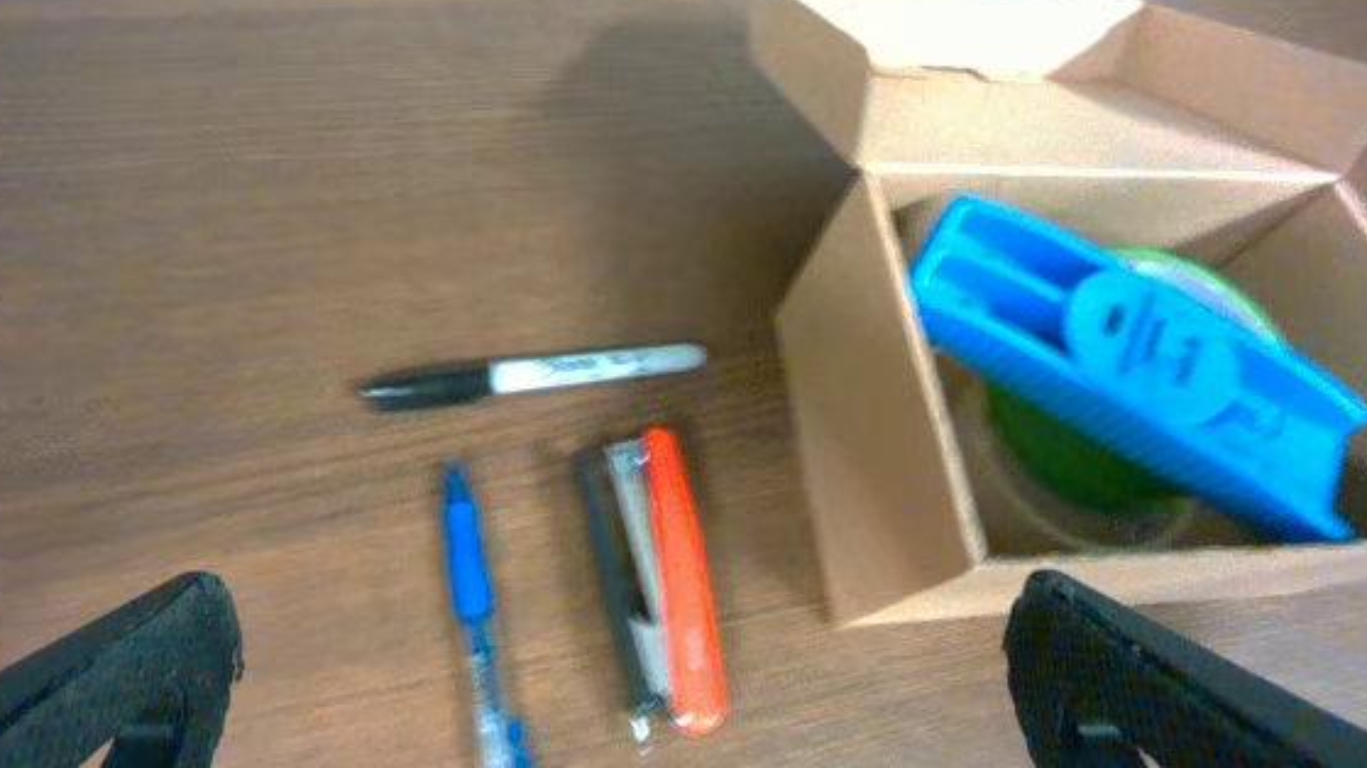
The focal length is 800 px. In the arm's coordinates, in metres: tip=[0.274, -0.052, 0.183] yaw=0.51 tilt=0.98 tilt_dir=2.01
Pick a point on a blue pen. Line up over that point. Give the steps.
Blue pen: at (500, 730)
Going straight down, the gripper lands at: (558, 717)
Gap right in the picture ≈ -0.020 m
Gap up in the picture ≈ -0.005 m
Picture right, in the arm's axes = (cos(yaw), sin(yaw)) = (cos(0.51), sin(0.51)) = (0.873, 0.488)
Picture up, in the arm's axes = (-sin(yaw), cos(yaw)) = (-0.488, 0.873)
Move = gap right * picture right + gap up * picture up = -0.020 * (0.873, 0.488) + (-0.005) * (-0.488, 0.873) = (-0.015, -0.014) m
Target = tip + move = (0.274, -0.052) + (-0.015, -0.014) = (0.259, -0.066) m
Distance to move = sqrt((-0.015)^2 + (-0.014)^2) = 0.021 m
Lined up before moving (within 0.02 m)? 0.021 >= 0.02, so no
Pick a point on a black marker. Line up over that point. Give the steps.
Black marker: at (446, 385)
Going straight down, the gripper lands at: (558, 717)
Gap right in the picture ≈ -0.050 m
Gap up in the picture ≈ 0.114 m
Picture right, in the arm's axes = (cos(yaw), sin(yaw)) = (cos(0.51), sin(0.51)) = (0.873, 0.488)
Picture up, in the arm's axes = (-sin(yaw), cos(yaw)) = (-0.488, 0.873)
Move = gap right * picture right + gap up * picture up = -0.050 * (0.873, 0.488) + 0.114 * (-0.488, 0.873) = (-0.099, 0.075) m
Target = tip + move = (0.274, -0.052) + (-0.099, 0.075) = (0.175, 0.023) m
Distance to move = sqrt((-0.099)^2 + 0.075^2) = 0.124 m
Lined up before moving (within 0.02 m)? 0.124 >= 0.02, so no
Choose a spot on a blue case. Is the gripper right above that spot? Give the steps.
Blue case: at (1184, 390)
Going straight down, the gripper lands at: (558, 717)
Gap right in the picture ≈ 0.181 m
Gap up in the picture ≈ 0.086 m
Picture right, in the arm's axes = (cos(yaw), sin(yaw)) = (cos(0.51), sin(0.51)) = (0.873, 0.488)
Picture up, in the arm's axes = (-sin(yaw), cos(yaw)) = (-0.488, 0.873)
Move = gap right * picture right + gap up * picture up = 0.181 * (0.873, 0.488) + 0.086 * (-0.488, 0.873) = (0.116, 0.163) m
Target = tip + move = (0.274, -0.052) + (0.116, 0.163) = (0.390, 0.111) m
Distance to move = sqrt(0.116^2 + 0.163^2) = 0.200 m
Lined up (within 0.02 m)? 0.200 >= 0.02, so no
